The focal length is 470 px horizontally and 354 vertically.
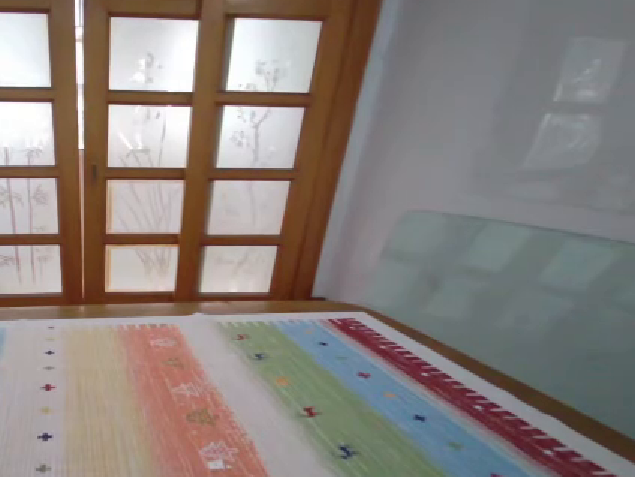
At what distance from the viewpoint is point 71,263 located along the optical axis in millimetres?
2207

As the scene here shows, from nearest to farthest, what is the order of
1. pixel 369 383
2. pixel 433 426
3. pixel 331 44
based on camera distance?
pixel 433 426 → pixel 369 383 → pixel 331 44

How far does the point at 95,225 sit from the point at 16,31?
44.42 inches

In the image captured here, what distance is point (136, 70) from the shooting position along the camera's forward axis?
6.436ft

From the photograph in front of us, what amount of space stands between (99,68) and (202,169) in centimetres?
73.7

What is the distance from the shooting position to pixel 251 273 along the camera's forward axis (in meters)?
2.67

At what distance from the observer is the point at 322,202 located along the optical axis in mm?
2683

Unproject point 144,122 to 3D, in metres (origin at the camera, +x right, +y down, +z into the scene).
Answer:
(-0.737, -0.706, 2.068)

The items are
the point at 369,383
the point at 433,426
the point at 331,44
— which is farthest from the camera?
the point at 331,44

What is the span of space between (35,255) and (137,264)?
0.55 meters

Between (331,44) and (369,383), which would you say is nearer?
(369,383)

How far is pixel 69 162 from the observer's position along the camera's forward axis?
6.581 ft

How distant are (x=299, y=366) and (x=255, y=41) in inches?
76.65

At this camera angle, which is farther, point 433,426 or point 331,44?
point 331,44

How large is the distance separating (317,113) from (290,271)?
3.499 ft

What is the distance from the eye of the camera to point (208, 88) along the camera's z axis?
211.8 centimetres

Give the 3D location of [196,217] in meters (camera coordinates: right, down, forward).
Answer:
(-0.580, -0.154, 2.397)

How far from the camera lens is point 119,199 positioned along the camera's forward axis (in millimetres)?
2148

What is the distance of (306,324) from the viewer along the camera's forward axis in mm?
996

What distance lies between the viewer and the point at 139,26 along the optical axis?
1.92m

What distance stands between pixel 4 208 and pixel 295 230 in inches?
59.68

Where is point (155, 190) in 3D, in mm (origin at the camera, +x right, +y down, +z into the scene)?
(-753, -335, 2260)
